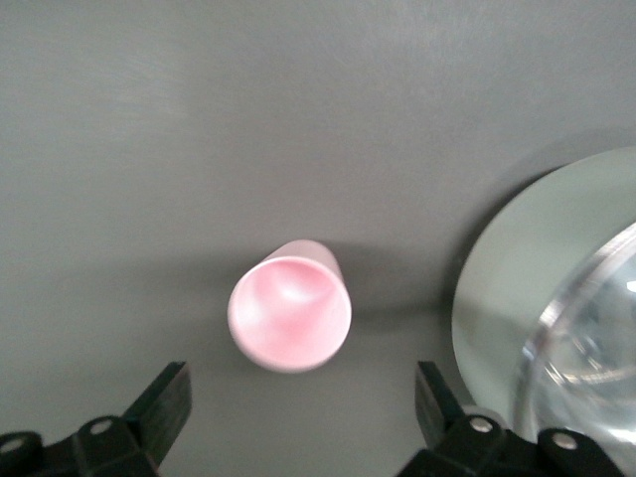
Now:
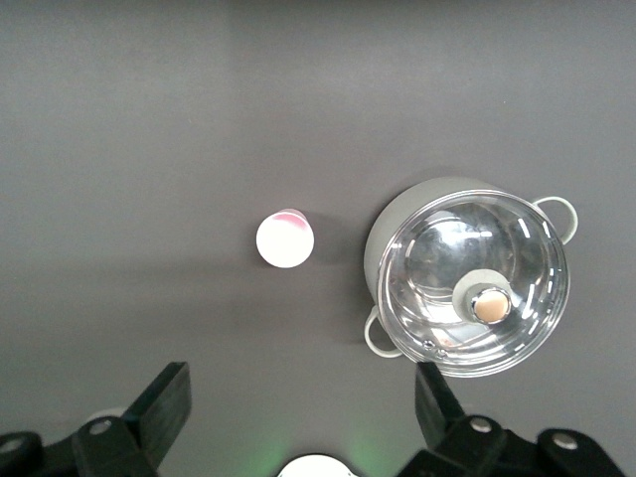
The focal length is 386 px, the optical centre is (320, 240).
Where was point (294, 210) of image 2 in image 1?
[311, 244]
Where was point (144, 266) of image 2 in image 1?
[64, 356]
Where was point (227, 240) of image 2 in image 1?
[196, 304]
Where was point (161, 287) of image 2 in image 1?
[97, 389]
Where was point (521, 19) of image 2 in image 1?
out of view
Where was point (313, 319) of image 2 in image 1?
[362, 428]
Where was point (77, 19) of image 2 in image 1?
out of view
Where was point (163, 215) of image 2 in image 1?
[82, 268]
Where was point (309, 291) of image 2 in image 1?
[352, 382]
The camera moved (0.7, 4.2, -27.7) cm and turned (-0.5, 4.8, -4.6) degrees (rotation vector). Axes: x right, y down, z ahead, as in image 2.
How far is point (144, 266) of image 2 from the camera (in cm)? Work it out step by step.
Same point in image 1: (64, 356)
Lens distortion: small
Without the rotation = (64, 356) rotated by (0.5, -4.8, 4.6) degrees = (6, 336)
Parallax in x = 6 - 144 = -138 px
Pixels from centre = 6 - 320 = -314 px
Depth = (focal length * move right - pixels from centre * move ahead) / parallax = (386 * 0.7 - (-314) * (-27.7)) / (-138) = (270.2 - 8697.8) / (-138) = -8427.6 / (-138) = 61.1 cm
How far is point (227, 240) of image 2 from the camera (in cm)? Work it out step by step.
Same point in image 1: (196, 304)
Lens distortion: small
Without the rotation = (196, 304) rotated by (0.5, -4.8, 4.6) degrees = (155, 291)
Parallax in x = 155 - 227 = -72 px
Pixels from centre = 155 - 320 = -165 px
Depth = (focal length * move right - pixels from centre * move ahead) / parallax = (386 * 0.7 - (-165) * (-27.7)) / (-72) = (270.2 - 4570.5) / (-72) = -4300.3 / (-72) = 59.7 cm
